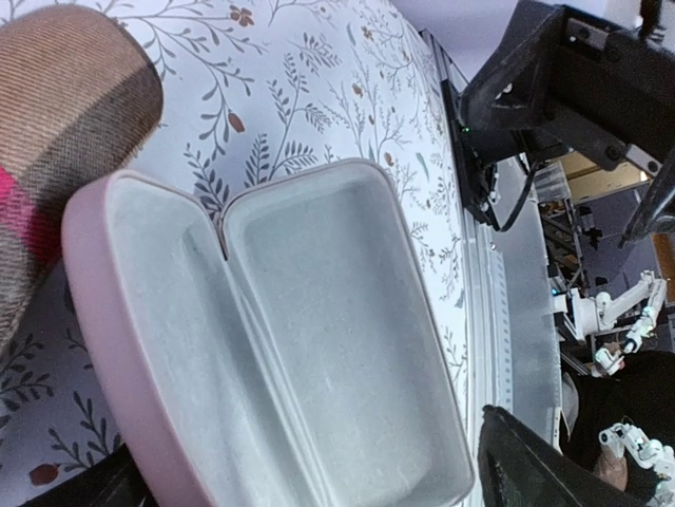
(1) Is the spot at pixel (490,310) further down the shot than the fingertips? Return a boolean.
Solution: false
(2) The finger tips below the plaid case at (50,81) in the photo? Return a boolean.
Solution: true
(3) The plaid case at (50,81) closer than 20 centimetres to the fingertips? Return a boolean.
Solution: true
